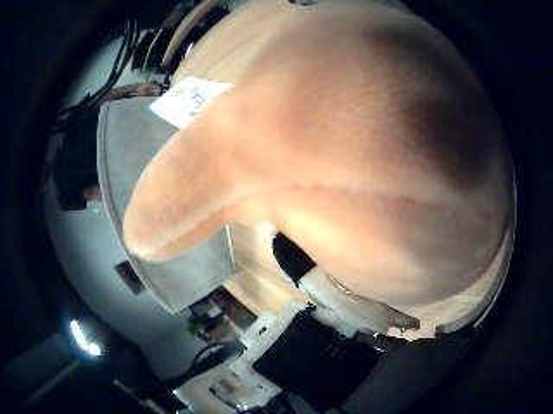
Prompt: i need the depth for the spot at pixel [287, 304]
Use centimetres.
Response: About 18.1 centimetres

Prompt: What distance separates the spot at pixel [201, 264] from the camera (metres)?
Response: About 0.183 metres

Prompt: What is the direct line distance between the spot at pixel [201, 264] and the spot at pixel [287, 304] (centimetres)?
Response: About 15.8 centimetres

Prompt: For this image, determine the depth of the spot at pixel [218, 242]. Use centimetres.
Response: About 20.5 centimetres

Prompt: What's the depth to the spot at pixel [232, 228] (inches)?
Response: About 8.3 inches

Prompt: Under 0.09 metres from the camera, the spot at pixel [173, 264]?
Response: No

